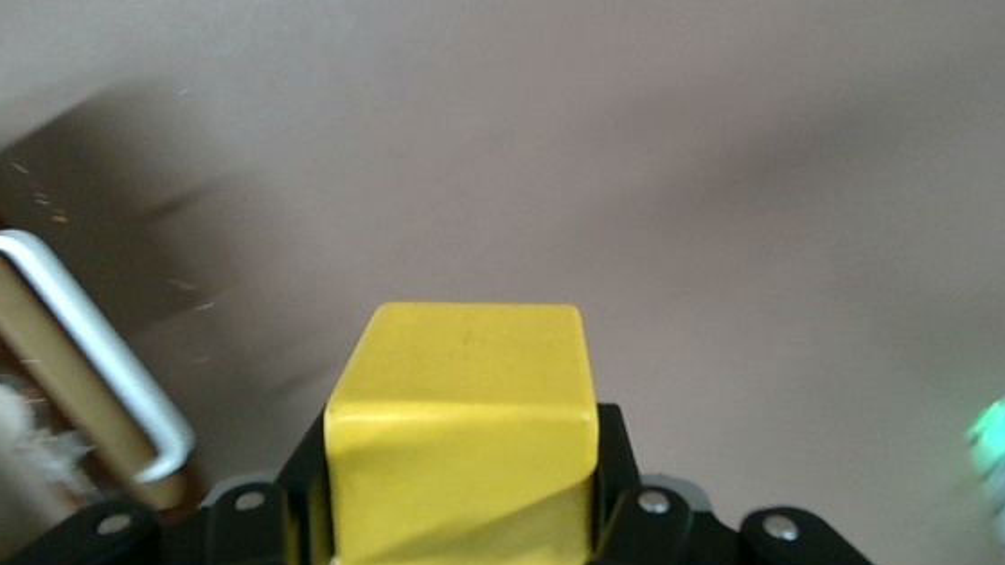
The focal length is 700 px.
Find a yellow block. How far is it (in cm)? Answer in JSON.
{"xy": [459, 411], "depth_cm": 12.8}
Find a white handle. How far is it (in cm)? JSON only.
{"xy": [24, 249], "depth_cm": 36.7}
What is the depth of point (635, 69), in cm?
49.2
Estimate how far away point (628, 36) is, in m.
0.485
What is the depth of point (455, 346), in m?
0.152
